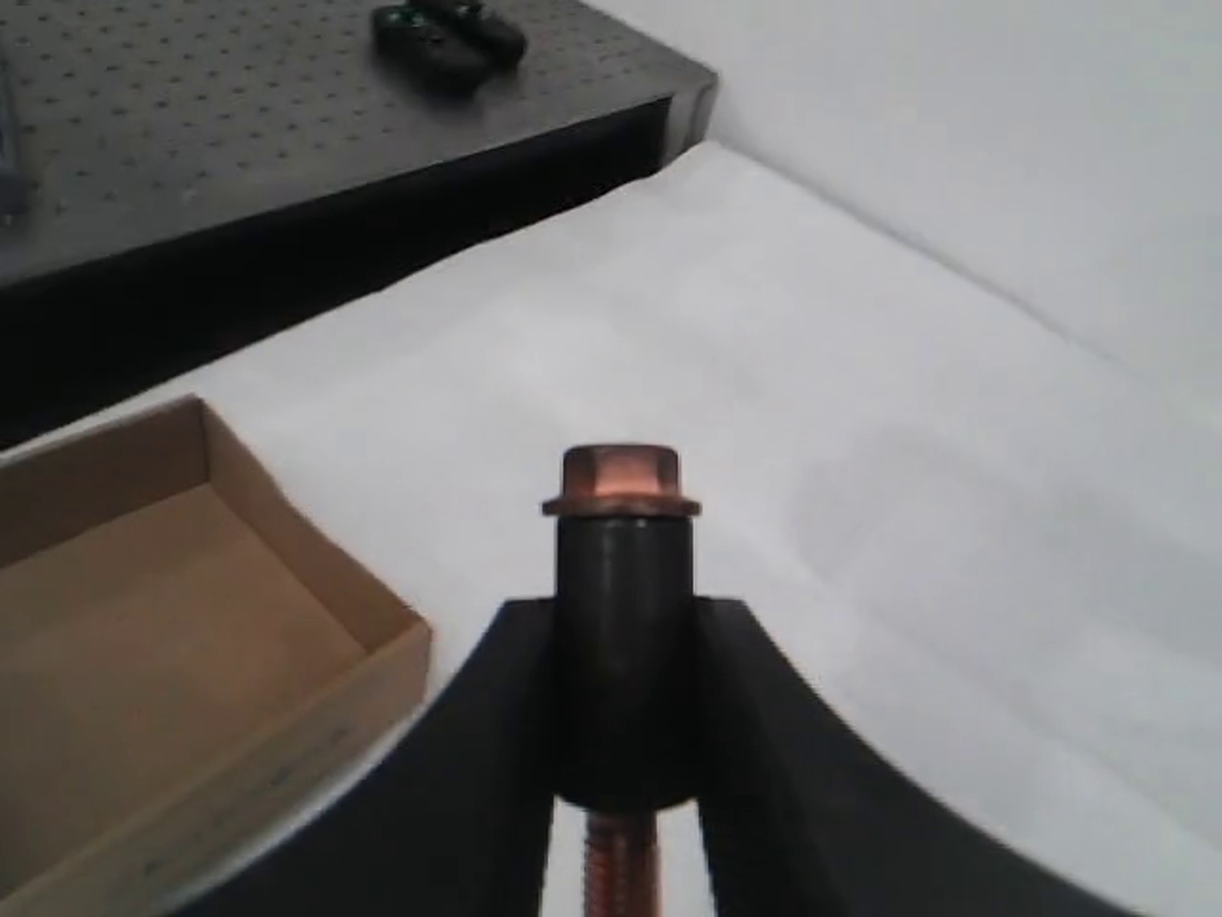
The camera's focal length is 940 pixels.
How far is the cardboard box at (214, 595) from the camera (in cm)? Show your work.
True span ≈ 16.7 cm
Edge pixels: (214, 415), (214, 860)
Span in the image = 860 - 415 = 445 px
Distance from the camera = focal length * true span / span in the image = 940 * 16.7 / 445 = 35.3 cm
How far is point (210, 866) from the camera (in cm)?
30.4
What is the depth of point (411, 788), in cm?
7.5
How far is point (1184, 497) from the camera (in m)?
0.580
